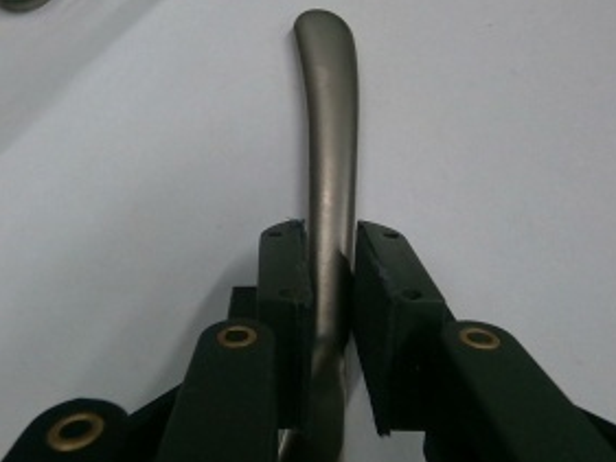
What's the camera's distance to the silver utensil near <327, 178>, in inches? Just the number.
4.3

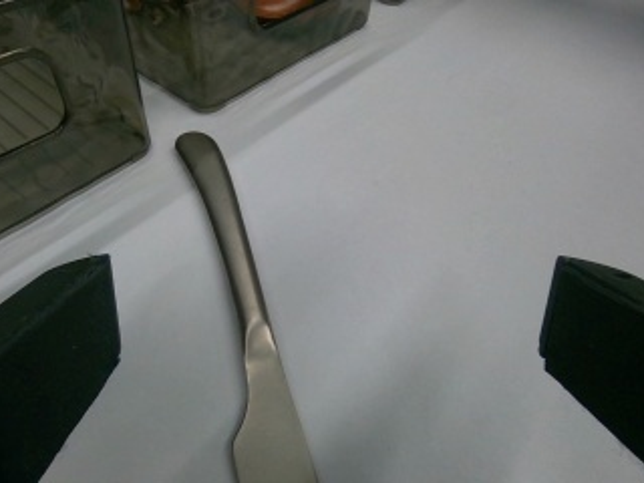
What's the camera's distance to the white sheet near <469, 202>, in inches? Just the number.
7.9

